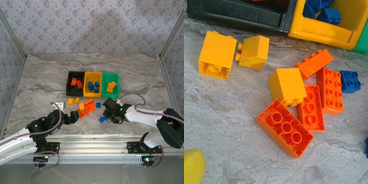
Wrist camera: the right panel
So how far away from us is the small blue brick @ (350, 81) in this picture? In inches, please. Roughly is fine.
It's 10 in away.
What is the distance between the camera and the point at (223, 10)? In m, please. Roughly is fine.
About 0.20 m.
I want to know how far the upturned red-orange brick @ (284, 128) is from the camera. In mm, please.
Estimated at 201 mm.
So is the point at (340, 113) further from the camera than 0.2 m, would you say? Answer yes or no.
Yes.
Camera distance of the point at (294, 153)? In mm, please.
Its depth is about 188 mm.
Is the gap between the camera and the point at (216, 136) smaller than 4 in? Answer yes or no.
No.
